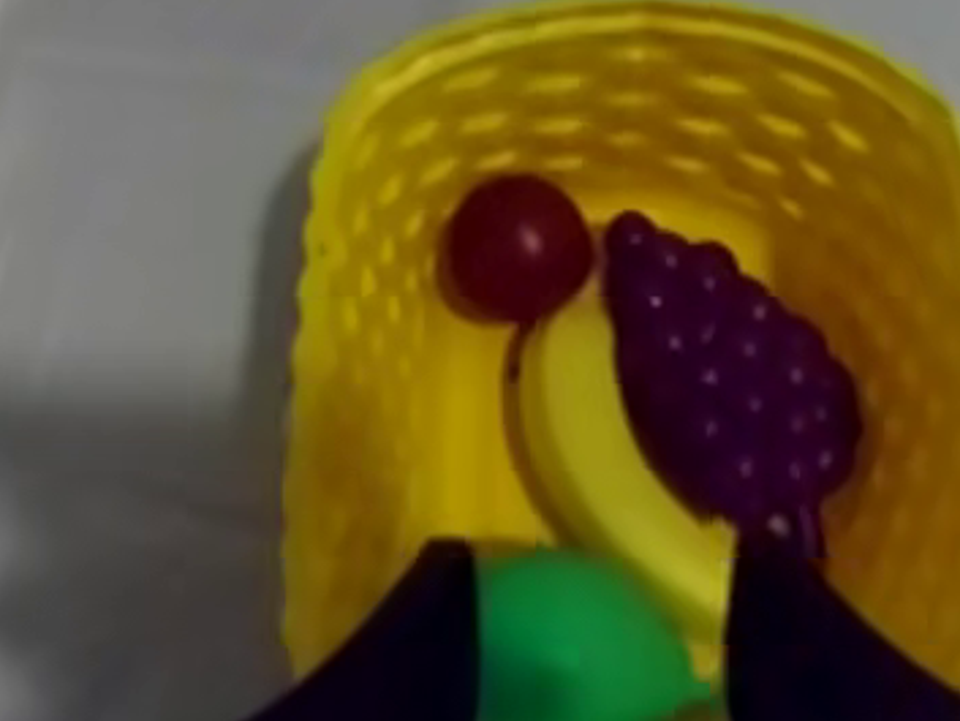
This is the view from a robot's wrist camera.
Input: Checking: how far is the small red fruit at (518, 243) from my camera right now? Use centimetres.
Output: 36.0 centimetres.
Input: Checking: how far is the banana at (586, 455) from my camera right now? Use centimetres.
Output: 34.0 centimetres.
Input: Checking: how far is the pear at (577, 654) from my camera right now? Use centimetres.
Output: 29.5 centimetres.
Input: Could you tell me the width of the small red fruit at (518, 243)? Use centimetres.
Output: 5.1 centimetres.
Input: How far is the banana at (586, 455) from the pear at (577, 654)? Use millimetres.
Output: 69 millimetres.
